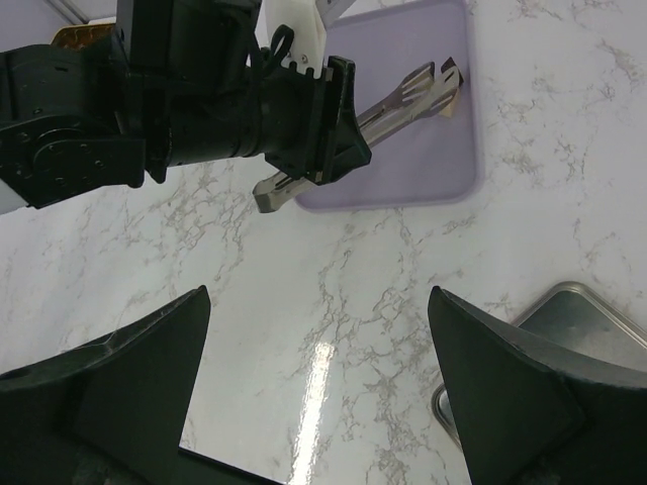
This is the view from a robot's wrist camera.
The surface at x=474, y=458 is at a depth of 10.5 centimetres.
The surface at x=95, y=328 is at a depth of 54.7 centimetres.
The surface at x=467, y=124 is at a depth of 46.0 centimetres.
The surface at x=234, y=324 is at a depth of 47.7 centimetres.
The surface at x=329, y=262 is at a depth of 46.4 centimetres.
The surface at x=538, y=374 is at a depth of 7.3 centimetres.
